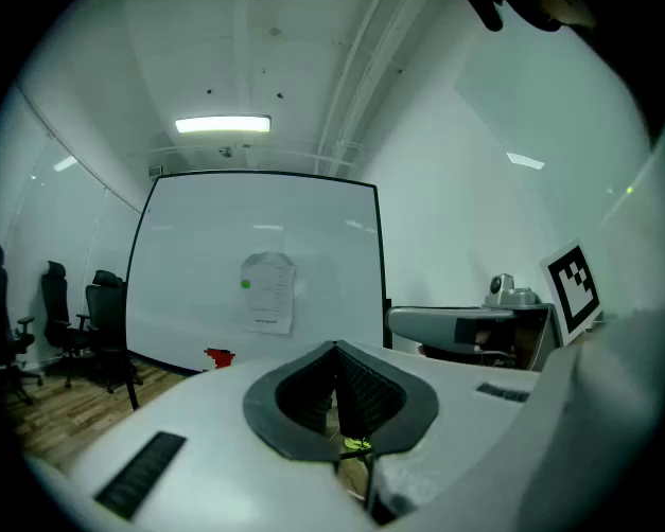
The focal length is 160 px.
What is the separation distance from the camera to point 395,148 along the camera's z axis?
4.418ft

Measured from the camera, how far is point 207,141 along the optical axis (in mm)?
1721

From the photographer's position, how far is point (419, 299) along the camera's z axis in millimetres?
1115

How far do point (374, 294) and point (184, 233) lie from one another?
868 millimetres

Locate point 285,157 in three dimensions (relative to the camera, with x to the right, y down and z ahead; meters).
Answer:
(-0.771, -1.805, 2.292)

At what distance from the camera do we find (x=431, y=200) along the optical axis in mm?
1022

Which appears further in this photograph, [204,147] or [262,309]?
[204,147]

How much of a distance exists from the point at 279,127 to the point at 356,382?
2.88 m

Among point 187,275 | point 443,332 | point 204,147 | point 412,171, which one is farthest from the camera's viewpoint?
point 204,147

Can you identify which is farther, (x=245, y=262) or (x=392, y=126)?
(x=392, y=126)

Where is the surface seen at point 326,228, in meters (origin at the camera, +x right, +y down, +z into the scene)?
(-0.027, -0.160, 0.668)

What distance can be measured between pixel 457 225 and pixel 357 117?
5.721 ft

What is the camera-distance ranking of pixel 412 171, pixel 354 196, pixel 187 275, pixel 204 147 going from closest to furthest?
pixel 187 275
pixel 354 196
pixel 412 171
pixel 204 147

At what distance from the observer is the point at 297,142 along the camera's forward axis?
83.58 inches

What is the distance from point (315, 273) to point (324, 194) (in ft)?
1.22

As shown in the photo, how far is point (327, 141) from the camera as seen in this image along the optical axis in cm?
204.6

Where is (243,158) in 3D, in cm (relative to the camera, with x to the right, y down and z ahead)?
(-143.6, -174.0, 209.2)

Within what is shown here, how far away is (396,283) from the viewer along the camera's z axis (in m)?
1.38

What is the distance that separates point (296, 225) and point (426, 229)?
0.96 metres

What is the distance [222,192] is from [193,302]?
492 millimetres

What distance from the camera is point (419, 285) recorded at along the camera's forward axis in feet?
3.70

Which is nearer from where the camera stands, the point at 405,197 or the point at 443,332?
the point at 443,332

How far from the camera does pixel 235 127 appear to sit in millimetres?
1270
